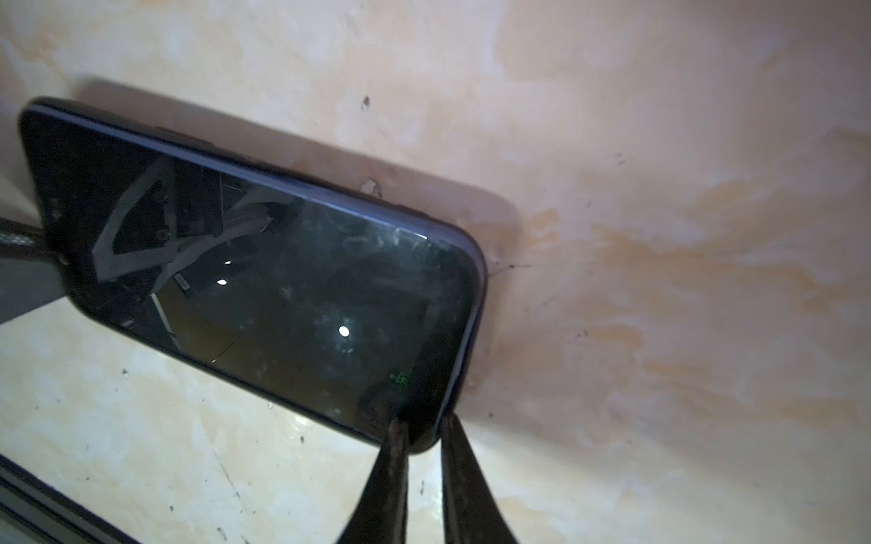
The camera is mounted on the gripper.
Align with the dark phone case at (74,112): left or right?

left

Please estimate how far the dark phone case at (74,112) lies ahead of the gripper tips along its pointing axis. I need it in m. Just the number.

0.038

Should the arm shift up or down, in the image from its camera, to be aimed at the dark phone case at (74,112)?

up

